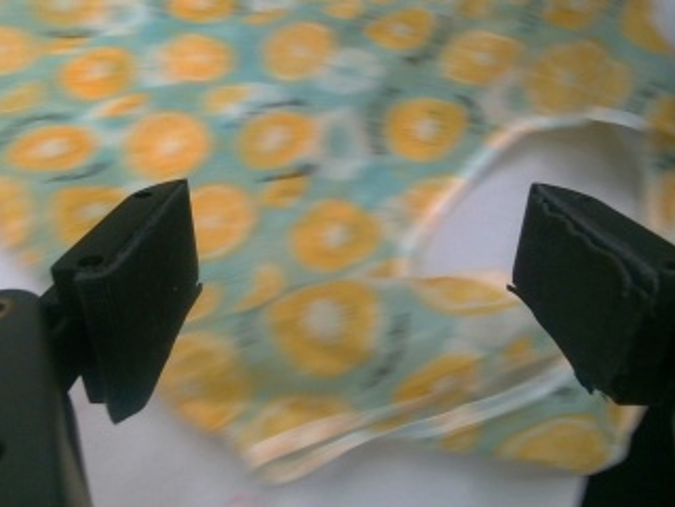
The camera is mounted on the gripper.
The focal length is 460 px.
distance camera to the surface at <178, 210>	9.9 centimetres
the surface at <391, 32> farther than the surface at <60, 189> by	6.4 centimetres
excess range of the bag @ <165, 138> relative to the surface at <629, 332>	18.8 centimetres
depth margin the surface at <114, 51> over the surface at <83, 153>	4.4 centimetres
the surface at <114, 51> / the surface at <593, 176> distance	31.0 centimetres
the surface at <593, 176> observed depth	27.2 centimetres
